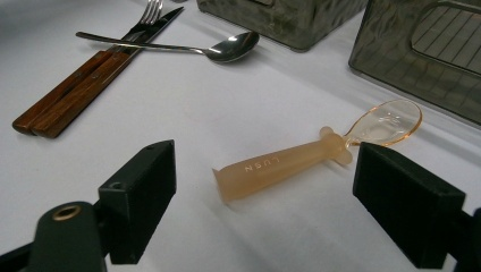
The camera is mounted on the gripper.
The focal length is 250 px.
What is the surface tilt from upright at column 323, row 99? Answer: approximately 90°
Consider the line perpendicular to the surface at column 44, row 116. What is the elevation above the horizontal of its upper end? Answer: approximately 88°
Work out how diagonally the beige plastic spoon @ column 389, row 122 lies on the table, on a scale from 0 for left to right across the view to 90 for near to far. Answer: approximately 25°
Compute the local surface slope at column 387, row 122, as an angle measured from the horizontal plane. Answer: approximately 6°
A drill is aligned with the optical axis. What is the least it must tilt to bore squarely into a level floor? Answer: approximately 39°
